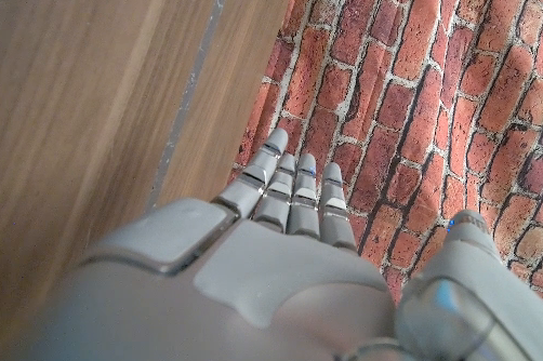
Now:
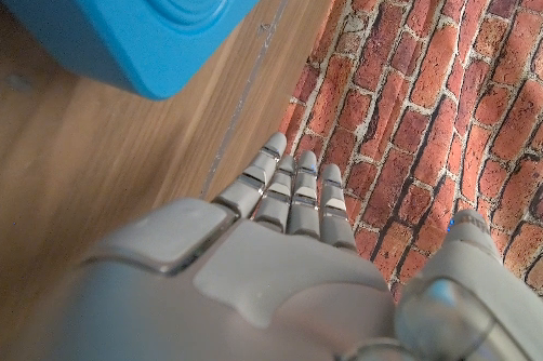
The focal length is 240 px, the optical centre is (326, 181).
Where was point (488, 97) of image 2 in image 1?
[473, 67]
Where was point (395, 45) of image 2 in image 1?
[374, 13]
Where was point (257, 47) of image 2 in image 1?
[207, 4]
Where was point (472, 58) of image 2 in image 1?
[455, 25]
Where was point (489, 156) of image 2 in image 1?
[476, 128]
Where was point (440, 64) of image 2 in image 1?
[423, 31]
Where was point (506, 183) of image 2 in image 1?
[494, 155]
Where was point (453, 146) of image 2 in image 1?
[440, 120]
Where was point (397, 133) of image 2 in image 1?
[381, 110]
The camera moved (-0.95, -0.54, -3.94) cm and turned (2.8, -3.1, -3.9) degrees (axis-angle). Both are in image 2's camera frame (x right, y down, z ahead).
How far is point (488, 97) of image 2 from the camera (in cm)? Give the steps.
Match in image 1: (473, 67)
Lens distortion: small, but non-square pixels can throw off triangulation
Depth ~ 59.9 cm
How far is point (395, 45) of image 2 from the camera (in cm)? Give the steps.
Match in image 1: (374, 13)
Lens distortion: small, but non-square pixels can throw off triangulation
Depth ~ 55.2 cm
